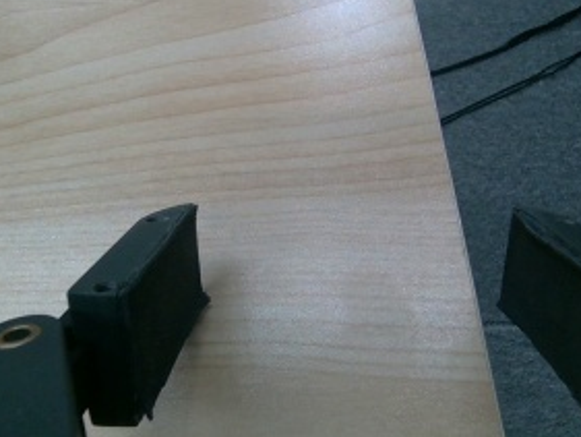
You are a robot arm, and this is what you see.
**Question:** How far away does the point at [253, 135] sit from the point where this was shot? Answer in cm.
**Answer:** It's 12.6 cm away.

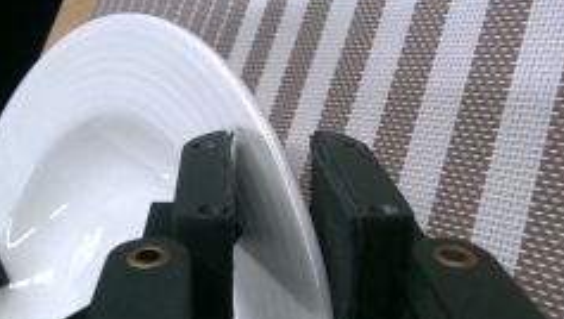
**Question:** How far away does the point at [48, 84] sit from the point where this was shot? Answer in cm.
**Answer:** It's 18.0 cm away.

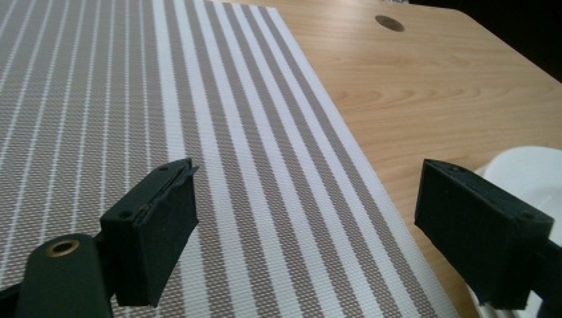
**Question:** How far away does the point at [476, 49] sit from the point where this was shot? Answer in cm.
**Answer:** It's 46.3 cm away.

